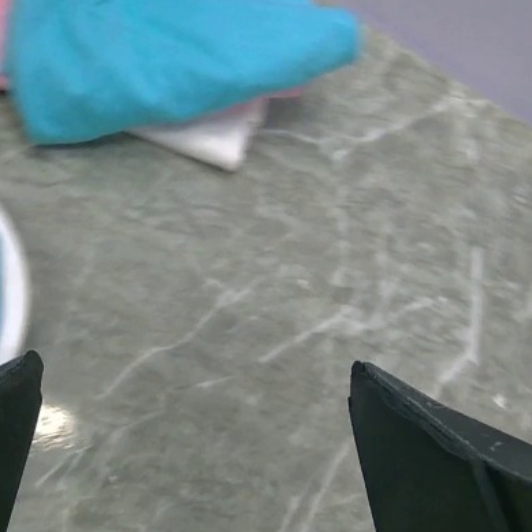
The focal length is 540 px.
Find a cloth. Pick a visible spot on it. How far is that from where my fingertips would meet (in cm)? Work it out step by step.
Where the fingertips would meet: at (194, 370), depth ≈ 14.9 cm
Cloth: at (112, 54), depth ≈ 30.4 cm
Ahead = object depth - fingertip depth = 30.4 - 14.9 = 15.5 cm
Right of the fingertips ≈ -5.3 cm
Down from the fingertips ≈ -16.2 cm
Total distance = √(ahead² + right² + down²) = √(15.5² + (-5.3)² + (-16.2)²) = 23.0 cm
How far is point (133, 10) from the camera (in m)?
0.319
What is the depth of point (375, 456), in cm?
12.6
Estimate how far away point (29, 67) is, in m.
0.294
